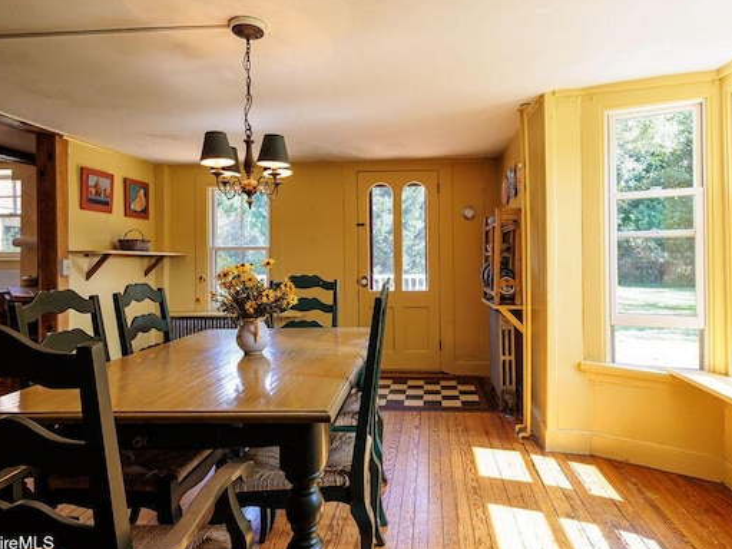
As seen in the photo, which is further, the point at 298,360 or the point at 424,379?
the point at 424,379

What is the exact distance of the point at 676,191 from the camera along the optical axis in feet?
8.43

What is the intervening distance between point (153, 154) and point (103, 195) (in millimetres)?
614

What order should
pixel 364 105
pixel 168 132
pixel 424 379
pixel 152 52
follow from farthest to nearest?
pixel 424 379, pixel 168 132, pixel 364 105, pixel 152 52

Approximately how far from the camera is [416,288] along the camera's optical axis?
16.5 feet

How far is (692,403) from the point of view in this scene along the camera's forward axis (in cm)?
252

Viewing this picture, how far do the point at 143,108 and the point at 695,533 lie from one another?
394cm

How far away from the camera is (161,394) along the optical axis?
5.06 ft

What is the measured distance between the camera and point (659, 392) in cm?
261

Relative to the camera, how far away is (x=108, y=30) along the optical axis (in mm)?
2173

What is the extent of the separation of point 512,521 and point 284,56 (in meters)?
2.50

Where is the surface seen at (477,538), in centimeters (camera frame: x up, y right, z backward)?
(-114, 49, -205)

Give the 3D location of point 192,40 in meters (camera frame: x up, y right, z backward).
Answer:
(1.10, -0.81, -2.26)

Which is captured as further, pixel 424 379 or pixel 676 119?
pixel 424 379

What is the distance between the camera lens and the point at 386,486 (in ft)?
8.36

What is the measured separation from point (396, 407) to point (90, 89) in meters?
3.06

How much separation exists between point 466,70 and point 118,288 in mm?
3897

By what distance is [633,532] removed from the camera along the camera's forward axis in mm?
2026

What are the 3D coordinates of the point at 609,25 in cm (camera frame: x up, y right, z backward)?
(110, 108, -201)

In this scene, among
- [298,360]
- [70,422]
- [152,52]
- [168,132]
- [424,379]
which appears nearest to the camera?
[70,422]

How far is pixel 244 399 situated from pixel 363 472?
0.49 metres

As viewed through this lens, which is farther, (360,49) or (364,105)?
(364,105)

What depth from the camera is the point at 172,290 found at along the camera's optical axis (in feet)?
17.7
